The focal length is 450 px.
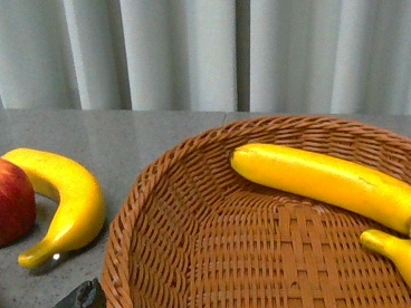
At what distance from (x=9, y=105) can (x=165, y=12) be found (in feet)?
0.885

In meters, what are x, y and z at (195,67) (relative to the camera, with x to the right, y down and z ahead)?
(-0.013, -0.124, 0.654)

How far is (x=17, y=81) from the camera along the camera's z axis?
2.179 ft

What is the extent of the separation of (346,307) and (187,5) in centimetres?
47.2

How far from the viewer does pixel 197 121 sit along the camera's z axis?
0.614 meters

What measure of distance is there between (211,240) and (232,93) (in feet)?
1.099

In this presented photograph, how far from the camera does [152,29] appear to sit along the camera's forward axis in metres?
0.627

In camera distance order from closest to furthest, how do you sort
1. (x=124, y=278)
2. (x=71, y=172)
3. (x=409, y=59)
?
(x=124, y=278) → (x=71, y=172) → (x=409, y=59)

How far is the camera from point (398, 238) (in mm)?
332

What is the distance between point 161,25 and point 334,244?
0.418 meters

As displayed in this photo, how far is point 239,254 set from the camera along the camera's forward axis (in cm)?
33.2

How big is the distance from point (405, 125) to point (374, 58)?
0.345 feet

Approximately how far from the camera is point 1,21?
628mm

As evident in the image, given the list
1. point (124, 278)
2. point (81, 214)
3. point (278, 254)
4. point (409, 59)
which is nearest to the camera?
point (124, 278)

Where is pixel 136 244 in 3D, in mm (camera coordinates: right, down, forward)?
(-43, 57, 280)

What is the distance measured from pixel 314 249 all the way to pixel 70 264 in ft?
0.621

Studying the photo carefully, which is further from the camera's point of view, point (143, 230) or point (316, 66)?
point (316, 66)

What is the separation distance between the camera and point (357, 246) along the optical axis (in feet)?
1.092

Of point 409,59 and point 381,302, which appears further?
point 409,59

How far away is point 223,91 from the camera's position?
2.114 ft

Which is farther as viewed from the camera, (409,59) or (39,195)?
(409,59)

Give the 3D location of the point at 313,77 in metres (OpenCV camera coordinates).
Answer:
(0.158, -0.111, 0.650)

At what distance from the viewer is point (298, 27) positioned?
2.024 feet
